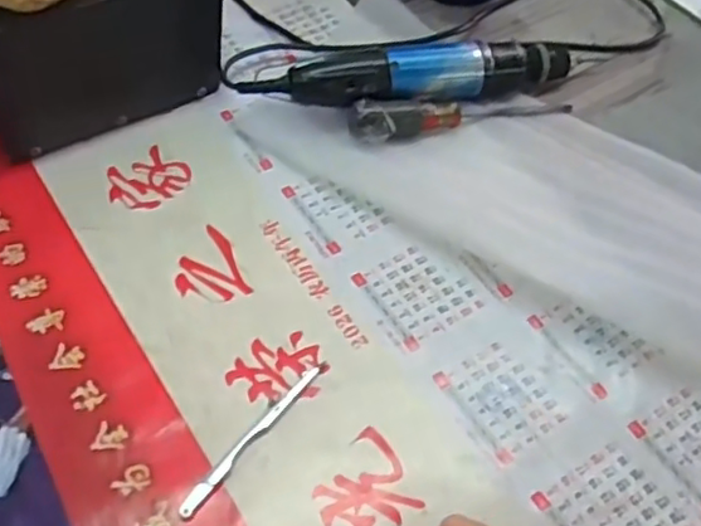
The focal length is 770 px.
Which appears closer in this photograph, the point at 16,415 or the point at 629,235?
the point at 16,415

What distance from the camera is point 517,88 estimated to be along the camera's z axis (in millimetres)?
572

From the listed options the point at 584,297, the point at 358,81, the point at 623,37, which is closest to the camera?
the point at 584,297

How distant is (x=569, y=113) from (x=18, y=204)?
389mm

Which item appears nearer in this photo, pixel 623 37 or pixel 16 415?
pixel 16 415

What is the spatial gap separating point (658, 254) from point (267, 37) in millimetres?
329

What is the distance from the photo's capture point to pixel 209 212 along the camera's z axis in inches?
19.35

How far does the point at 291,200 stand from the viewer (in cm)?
50.2

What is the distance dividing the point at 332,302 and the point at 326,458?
0.096 metres

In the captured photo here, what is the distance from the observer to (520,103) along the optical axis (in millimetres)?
574

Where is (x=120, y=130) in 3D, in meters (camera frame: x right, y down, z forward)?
(-0.157, -0.091, 0.526)

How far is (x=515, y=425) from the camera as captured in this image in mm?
415

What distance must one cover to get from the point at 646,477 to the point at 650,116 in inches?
11.65

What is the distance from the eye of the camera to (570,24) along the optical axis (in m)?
0.636

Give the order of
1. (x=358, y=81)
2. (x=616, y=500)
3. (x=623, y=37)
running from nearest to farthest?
(x=616, y=500), (x=358, y=81), (x=623, y=37)

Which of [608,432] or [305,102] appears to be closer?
[608,432]

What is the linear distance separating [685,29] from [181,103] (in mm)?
419

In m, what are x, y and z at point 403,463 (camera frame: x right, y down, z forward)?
(0.027, 0.104, 0.400)

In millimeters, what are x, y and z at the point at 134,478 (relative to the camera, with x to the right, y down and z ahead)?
(-109, 109, 387)

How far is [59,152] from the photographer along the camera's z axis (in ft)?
1.674

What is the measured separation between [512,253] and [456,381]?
0.100m

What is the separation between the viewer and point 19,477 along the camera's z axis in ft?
1.260

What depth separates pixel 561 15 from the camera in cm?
64.2
